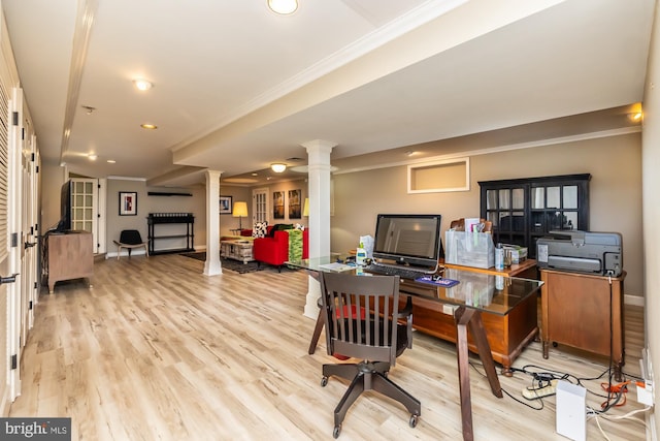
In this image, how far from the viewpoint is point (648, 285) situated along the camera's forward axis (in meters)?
2.04

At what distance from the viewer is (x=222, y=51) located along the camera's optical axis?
2025mm

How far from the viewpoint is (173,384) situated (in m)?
2.12

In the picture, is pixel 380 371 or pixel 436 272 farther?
pixel 436 272

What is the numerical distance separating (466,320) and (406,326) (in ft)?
1.14

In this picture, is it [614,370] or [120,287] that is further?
[120,287]

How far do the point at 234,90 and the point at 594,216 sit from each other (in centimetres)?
464

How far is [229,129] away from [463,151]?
12.2 feet

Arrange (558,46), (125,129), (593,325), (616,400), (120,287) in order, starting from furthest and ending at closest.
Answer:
1. (120,287)
2. (125,129)
3. (593,325)
4. (616,400)
5. (558,46)

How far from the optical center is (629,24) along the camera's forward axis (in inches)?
54.1

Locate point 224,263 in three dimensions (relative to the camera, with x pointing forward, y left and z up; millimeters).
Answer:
(6863, 2378, -974)

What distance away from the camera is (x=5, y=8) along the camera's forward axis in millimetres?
1527

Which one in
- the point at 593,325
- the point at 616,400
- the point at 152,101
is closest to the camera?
the point at 616,400

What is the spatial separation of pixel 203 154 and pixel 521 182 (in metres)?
4.47

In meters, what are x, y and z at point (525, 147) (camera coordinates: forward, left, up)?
(4.56, -2.92, 1.09)

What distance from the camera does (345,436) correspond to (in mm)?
1637

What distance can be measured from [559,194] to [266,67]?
4049 mm

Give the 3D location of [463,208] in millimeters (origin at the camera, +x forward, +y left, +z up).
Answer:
(5250, -2298, 213)

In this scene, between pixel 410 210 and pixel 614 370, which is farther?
pixel 410 210

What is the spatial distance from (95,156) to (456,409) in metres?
6.51

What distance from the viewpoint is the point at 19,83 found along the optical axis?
2168 millimetres

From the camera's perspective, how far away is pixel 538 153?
4.45m

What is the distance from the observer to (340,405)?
1.70 metres
